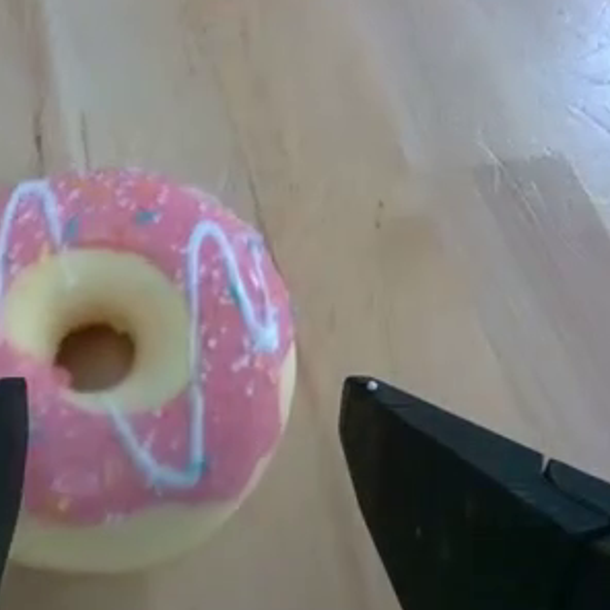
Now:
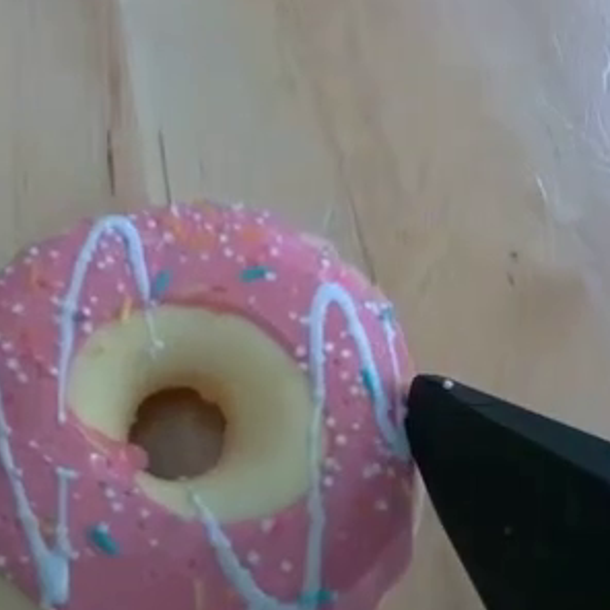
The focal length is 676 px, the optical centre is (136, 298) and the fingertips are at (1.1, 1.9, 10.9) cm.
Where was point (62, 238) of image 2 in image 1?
out of view
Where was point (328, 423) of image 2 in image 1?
[202, 330]
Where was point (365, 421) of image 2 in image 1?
[233, 325]
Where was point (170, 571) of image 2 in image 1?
[85, 455]
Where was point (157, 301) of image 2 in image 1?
[67, 244]
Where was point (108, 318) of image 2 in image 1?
[29, 260]
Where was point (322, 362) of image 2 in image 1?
[197, 281]
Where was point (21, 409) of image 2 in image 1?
out of view
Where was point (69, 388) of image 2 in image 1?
[1, 317]
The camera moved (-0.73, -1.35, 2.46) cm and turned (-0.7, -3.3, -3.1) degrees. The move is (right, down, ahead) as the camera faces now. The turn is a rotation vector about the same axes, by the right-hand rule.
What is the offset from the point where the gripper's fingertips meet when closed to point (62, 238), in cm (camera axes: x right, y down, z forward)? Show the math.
Match in image 1: out of view, so can't triangulate
Depth by eye ≈ 11.5 cm
Right of the camera = (x - centre x) · depth / focal length = (62 - 136) · 11.5 / 676 = -1.3 cm
Down from the camera = (y - centre y) · depth / focal length = (238 - 298) · 11.5 / 676 = -1.0 cm
Offset = (right, down, depth) - fingertips = (-1.3, -1.0, 11.5) - (1.1, 1.9, 10.9) = (-2.4, -2.9, 0.6) cm
If I closed now, would that point be between the fingertips? no
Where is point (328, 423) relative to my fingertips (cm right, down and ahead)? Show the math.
Match in image 1: (202, 330)
Lens distortion: small
With the camera's turn undone = (202, 330) rotated by (0.7, 3.3, 3.1) degrees = (240, 327)
Parallax in y = 327 - 423 = -96 px
Pixels from centre = 327 - 298 = 29 px
Depth = (focal length · move down - pixels from centre · move ahead) / parallax = (676 · (-1.35) - 29 · 2.46) / (-96) = (-912.6 - 71.34) / (-96) = -983.94 / (-96) = 10.2 cm
Right of the camera = (x - centre x) · depth / focal length = (328 - 136) · 10.2 / 676 = 2.9 cm
Down from the camera = (y - centre y) · depth / focal length = (423 - 298) · 10.2 / 676 = 1.9 cm
Offset = (right, down, depth) - fingertips = (2.9, 1.9, 10.2) - (1.1, 1.9, 10.9) = (1.8, 0.0, -0.7) cm
If I closed now, would that point be between the fingertips? yes
